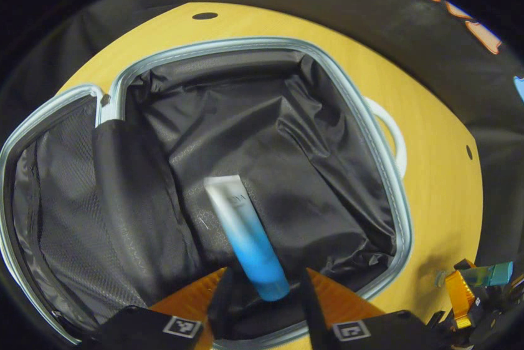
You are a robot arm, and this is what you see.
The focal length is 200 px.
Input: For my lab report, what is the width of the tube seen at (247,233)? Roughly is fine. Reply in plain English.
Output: A grasp on the tube seen at (247,233) requires a jaw opening of about 3 centimetres.
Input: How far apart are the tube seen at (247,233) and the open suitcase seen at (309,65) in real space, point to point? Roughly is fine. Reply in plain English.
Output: The Euclidean distance from the tube seen at (247,233) to the open suitcase seen at (309,65) measures 22 centimetres.
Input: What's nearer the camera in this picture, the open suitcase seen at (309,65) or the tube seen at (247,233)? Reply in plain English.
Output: The open suitcase seen at (309,65) and the tube seen at (247,233) differ in depth, and the closer of them is the tube.
